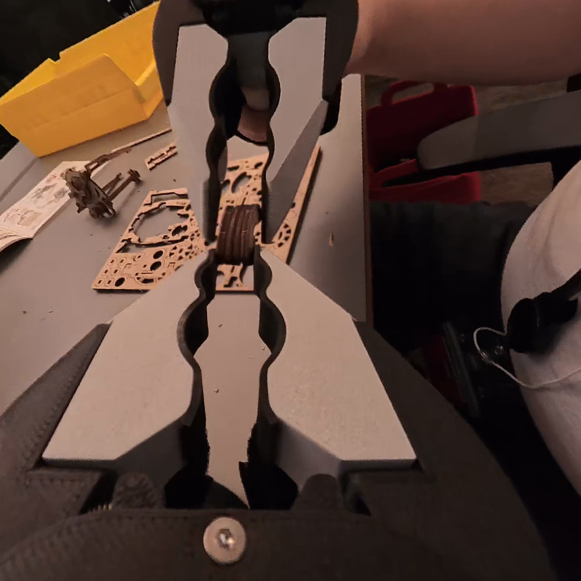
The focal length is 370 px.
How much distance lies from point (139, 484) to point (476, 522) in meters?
0.052

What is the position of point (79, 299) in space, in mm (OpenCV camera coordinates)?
(-193, 9, 306)

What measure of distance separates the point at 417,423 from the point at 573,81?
2.792 feet

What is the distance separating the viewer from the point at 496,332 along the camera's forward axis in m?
0.310

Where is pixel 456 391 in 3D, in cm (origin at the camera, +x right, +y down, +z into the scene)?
(12.8, 8.2, 32.2)

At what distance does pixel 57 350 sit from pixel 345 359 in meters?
0.279

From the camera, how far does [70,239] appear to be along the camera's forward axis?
0.383m

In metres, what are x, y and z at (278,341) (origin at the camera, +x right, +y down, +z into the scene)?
(-0.004, 0.014, 0.098)

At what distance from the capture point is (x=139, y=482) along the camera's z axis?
0.188 ft

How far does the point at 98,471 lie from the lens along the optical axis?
0.059 metres

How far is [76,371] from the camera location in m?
0.075

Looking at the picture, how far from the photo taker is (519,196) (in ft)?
3.711

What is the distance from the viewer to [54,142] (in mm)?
584

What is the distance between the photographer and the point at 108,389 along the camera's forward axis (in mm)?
72

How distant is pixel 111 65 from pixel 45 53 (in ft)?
2.688

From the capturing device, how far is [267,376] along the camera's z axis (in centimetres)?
8.0
